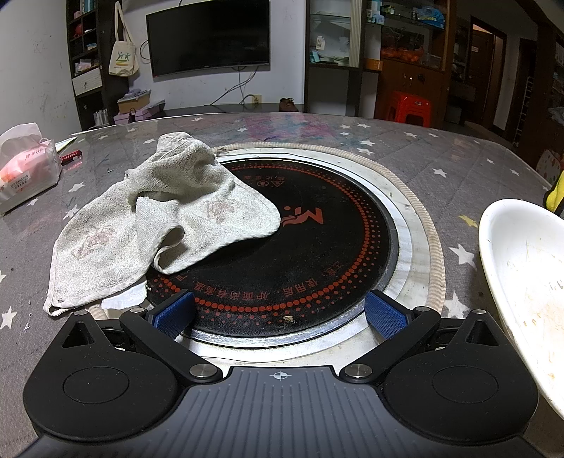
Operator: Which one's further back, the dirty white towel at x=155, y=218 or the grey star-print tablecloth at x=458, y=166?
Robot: grey star-print tablecloth
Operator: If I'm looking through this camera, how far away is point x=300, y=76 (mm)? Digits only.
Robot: 1907
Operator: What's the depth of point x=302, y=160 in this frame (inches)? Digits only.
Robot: 12.3
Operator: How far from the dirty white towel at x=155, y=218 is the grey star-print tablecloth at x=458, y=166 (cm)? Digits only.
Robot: 39.8
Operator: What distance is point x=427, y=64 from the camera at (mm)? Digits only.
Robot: 1775
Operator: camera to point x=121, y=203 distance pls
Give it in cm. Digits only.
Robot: 21.8
